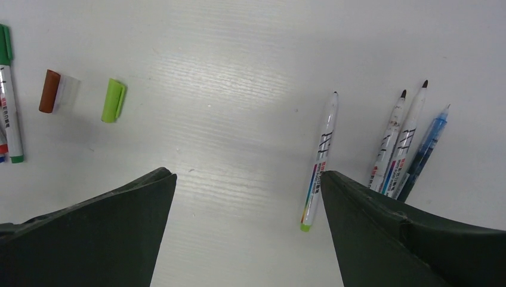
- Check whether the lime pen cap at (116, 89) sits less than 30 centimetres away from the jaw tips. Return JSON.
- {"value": true}
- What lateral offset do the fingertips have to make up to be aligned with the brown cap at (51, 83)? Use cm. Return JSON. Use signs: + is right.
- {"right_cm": -19.1}
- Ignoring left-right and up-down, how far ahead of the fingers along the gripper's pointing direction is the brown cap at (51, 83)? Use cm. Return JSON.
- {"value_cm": 11.9}
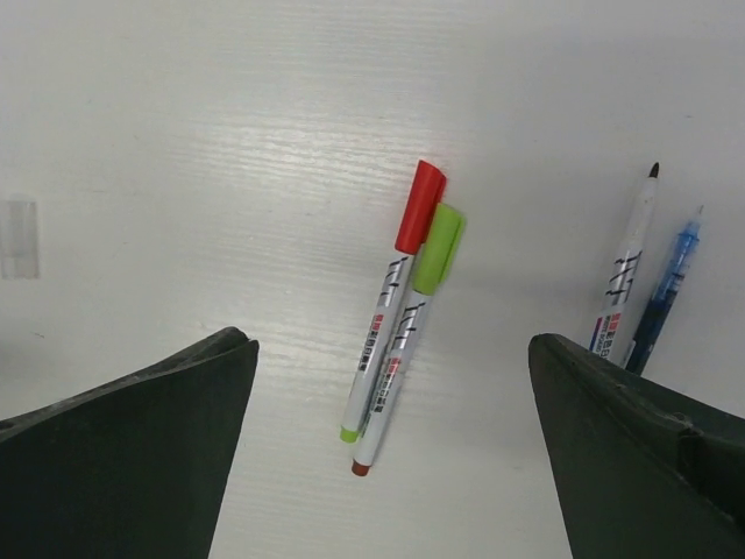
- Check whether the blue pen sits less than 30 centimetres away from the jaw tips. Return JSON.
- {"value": true}
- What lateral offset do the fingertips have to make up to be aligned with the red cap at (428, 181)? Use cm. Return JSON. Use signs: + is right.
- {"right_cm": 1.6}
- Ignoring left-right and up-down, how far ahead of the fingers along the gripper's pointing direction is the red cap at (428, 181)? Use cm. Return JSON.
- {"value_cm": 9.4}
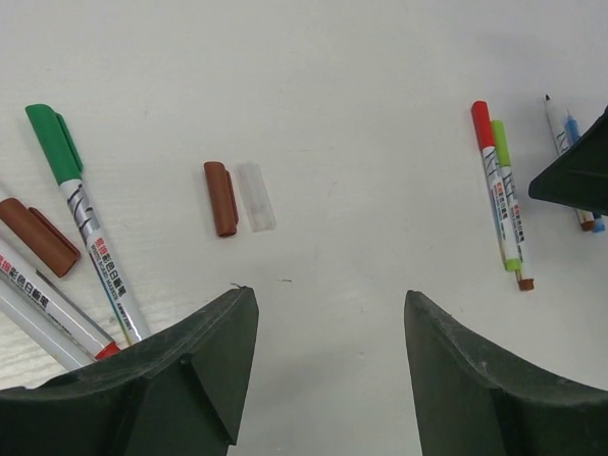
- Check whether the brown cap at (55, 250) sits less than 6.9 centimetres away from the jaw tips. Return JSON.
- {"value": false}
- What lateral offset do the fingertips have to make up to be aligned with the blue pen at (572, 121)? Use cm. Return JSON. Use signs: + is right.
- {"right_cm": 22.0}
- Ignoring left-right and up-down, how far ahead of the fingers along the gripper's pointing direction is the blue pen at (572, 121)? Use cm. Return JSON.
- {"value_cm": 27.9}
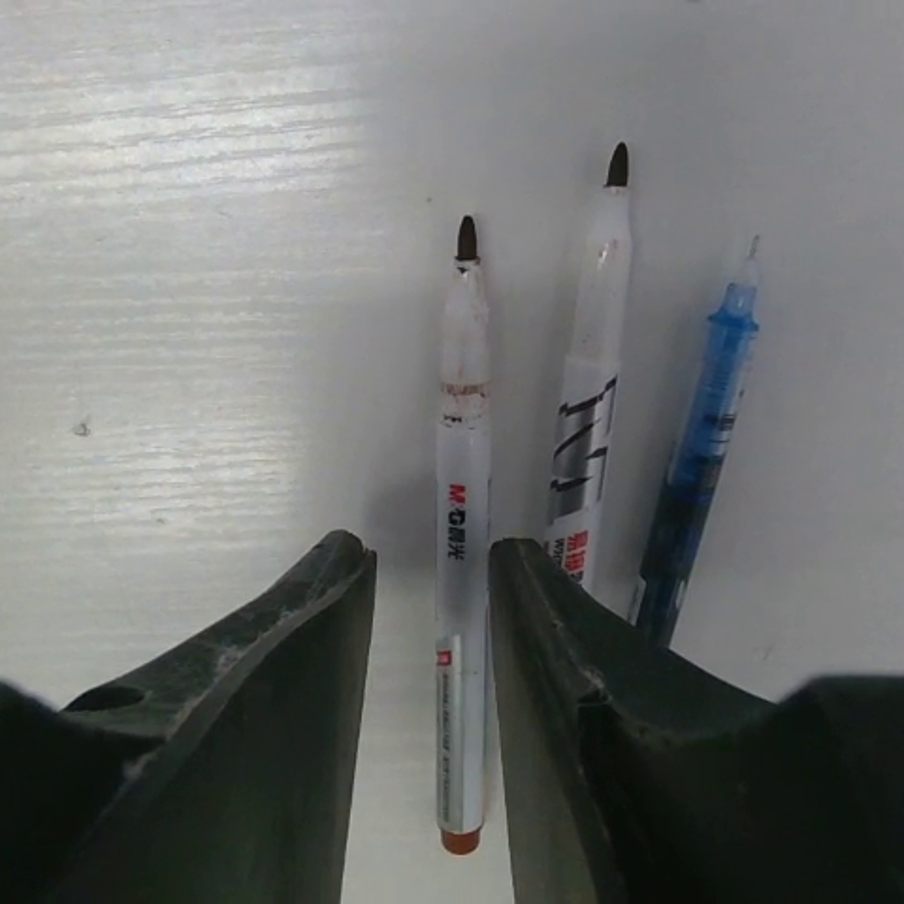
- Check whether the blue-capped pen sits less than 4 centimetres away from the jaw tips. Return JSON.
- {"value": false}
